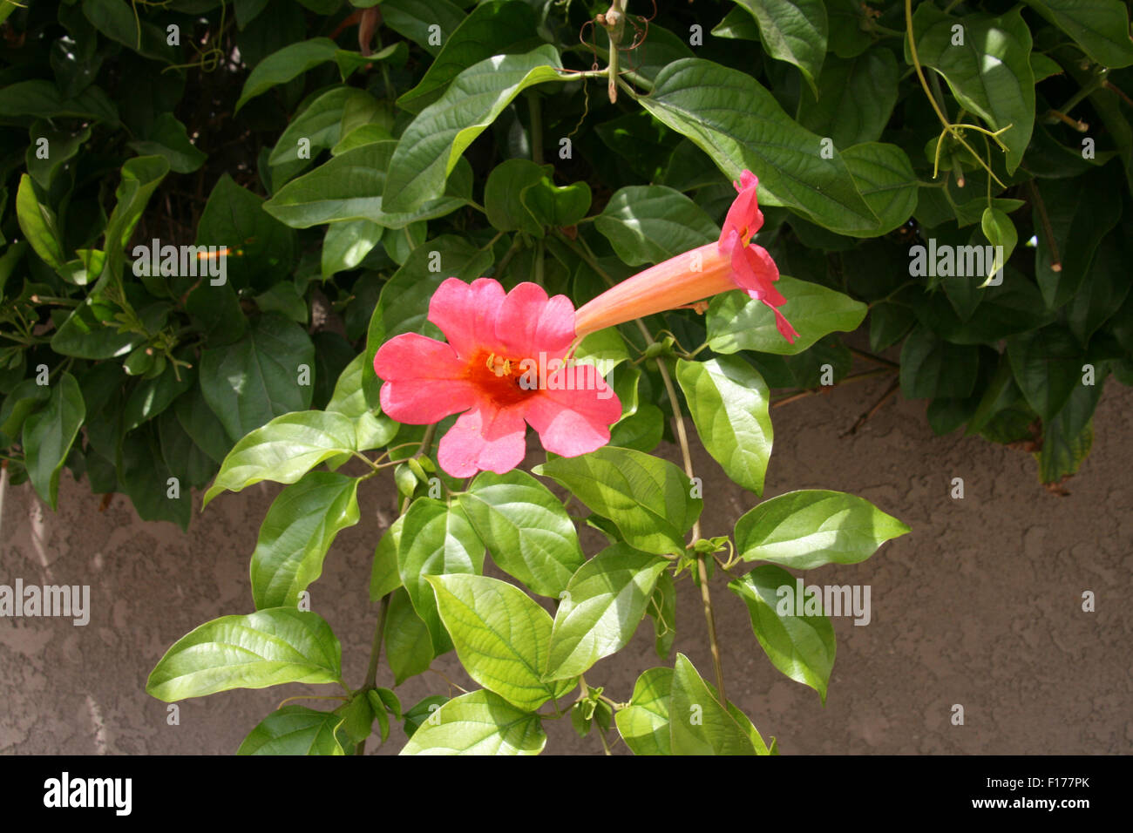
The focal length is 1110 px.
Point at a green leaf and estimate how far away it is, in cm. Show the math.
Position in the image: (758, 142)
Opposite edges: (661, 71), (873, 228)
Size in pixels = sqrt((873 - 661)^2 + (228 - 71)^2) = 264 px
Actual size ≈ 7.1 cm
Distance from the camera = focal length * actual size / size in pixels = 1110 * 7.1 / 264 = 29.9 cm
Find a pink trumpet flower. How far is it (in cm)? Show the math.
Position in the image: (497, 377)
Opposite edges: (381, 348), (621, 411)
Size in pixels = sqrt((621 - 381)^2 + (411 - 348)^2) = 248 px
Actual size ≈ 6.1 cm
Distance from the camera = focal length * actual size / size in pixels = 1110 * 6.1 / 248 = 27.3 cm
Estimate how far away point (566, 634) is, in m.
0.282
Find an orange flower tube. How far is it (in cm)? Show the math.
Position in the image: (697, 274)
Opposite edges: (574, 327), (763, 247)
Size in pixels = sqrt((763 - 574)^2 + (327 - 247)^2) = 205 px
Actual size ≈ 5.1 cm
Distance from the camera = focal length * actual size / size in pixels = 1110 * 5.1 / 205 = 27.6 cm
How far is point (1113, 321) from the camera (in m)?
0.395
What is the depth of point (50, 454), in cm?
39.2
